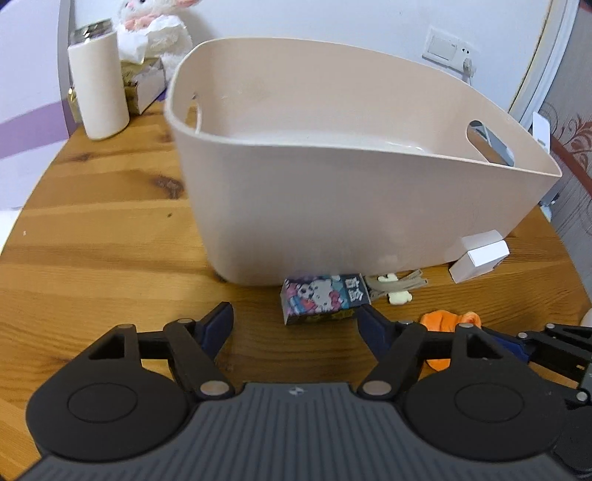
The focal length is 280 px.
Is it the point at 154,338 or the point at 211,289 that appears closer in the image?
the point at 154,338

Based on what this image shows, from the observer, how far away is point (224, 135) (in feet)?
0.86

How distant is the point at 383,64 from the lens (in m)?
0.24

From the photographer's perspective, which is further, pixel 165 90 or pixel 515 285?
pixel 165 90

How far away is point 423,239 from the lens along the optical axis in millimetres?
154

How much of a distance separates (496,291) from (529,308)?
0.179 feet

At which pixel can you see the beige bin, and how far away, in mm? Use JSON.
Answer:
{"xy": [333, 207], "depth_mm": 114}

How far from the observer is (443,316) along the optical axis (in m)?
0.17

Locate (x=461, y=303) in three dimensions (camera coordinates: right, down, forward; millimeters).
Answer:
(136, 51, 195)

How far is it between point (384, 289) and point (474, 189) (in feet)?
0.30

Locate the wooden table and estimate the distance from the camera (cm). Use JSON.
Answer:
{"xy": [92, 229], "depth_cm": 19.0}

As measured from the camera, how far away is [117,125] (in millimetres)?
272

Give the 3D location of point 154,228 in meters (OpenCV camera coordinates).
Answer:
(-0.115, -0.010, 0.201)

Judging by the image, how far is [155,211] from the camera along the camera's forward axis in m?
0.21

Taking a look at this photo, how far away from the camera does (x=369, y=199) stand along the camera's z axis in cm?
11.3

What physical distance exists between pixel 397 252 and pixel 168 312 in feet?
0.50

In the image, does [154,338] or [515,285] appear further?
[515,285]

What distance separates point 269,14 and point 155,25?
8.96 inches

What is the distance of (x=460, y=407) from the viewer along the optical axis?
46mm
